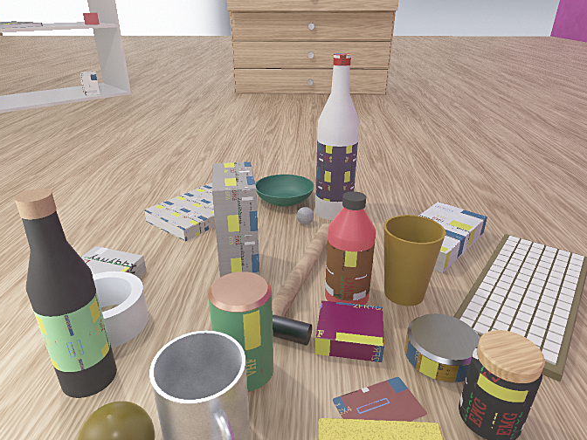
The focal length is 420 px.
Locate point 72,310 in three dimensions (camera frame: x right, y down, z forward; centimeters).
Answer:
(-21.7, 8.9, 41.3)

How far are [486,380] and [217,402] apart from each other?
0.245m

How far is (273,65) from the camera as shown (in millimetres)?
1824

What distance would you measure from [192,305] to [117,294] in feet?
0.347

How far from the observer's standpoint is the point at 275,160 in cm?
113.4

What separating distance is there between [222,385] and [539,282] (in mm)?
481

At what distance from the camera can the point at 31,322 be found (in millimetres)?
567

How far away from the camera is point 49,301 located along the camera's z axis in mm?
399

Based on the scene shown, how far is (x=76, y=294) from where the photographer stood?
0.410 m

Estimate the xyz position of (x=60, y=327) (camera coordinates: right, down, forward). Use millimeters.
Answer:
(-230, 106, 415)

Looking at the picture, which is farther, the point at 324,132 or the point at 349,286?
the point at 324,132

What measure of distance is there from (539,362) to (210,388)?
0.314m

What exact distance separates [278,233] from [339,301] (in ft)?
0.754

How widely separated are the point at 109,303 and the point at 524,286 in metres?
0.595

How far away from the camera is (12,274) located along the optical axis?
66.5cm

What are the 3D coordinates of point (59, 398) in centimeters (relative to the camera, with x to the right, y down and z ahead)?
(-25.6, 19.6, 46.1)

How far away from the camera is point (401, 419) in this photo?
1.450 feet

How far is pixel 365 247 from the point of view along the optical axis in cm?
55.4

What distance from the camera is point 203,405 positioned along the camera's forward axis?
336 millimetres
